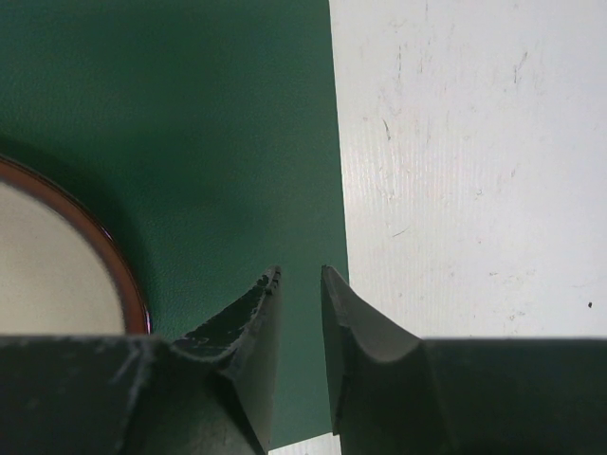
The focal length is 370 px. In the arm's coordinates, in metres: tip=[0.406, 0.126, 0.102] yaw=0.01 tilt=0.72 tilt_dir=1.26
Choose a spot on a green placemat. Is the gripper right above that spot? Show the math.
Green placemat: pixel (182, 116)
Going straight down, the gripper lands at: (268, 233)
Gap right in the image ≈ -0.045 m
Gap up in the image ≈ 0.067 m
Image right, in the arm's axes = (cos(yaw), sin(yaw)) = (cos(0.01), sin(0.01)) = (1.000, 0.010)
Image up, in the arm's axes = (-sin(yaw), cos(yaw)) = (-0.010, 1.000)
Move = gap right * image right + gap up * image up = -0.045 * (1.000, 0.010) + 0.067 * (-0.010, 1.000) = (-0.046, 0.067) m
New position = tip + move = (0.406, 0.126) + (-0.046, 0.067) = (0.360, 0.193) m
Length of the move = sqrt((-0.046)^2 + 0.067^2) = 0.081 m
Lined up (within 0.02 m)? 0.081 >= 0.02, so no
